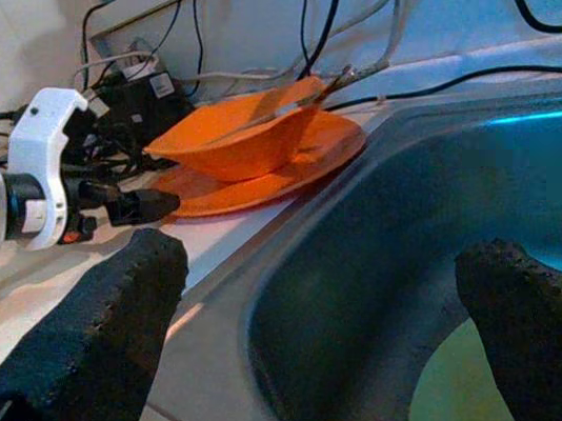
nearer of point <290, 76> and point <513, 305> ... point <513, 305>
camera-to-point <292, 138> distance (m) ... 0.401
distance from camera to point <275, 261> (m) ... 0.283
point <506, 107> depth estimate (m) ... 0.380
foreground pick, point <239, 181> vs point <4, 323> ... point <4, 323>
